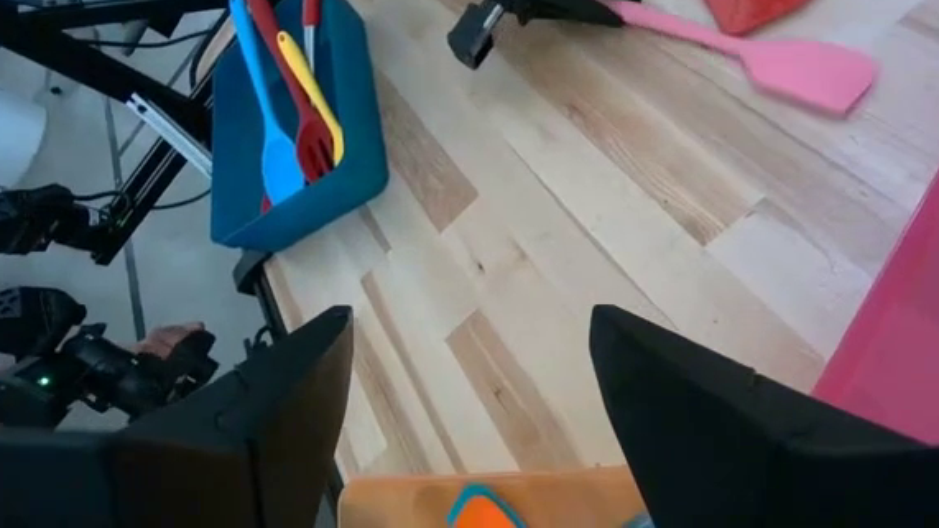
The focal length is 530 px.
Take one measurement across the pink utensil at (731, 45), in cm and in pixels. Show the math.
Real size ≈ 18.5 cm
Edge pixels: (599, 1), (866, 90)
Apparent size = √((866 - 599)² + (90 - 1)²) = 281 px
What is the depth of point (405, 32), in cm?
54.0
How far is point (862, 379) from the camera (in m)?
0.254
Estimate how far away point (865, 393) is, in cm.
25.2
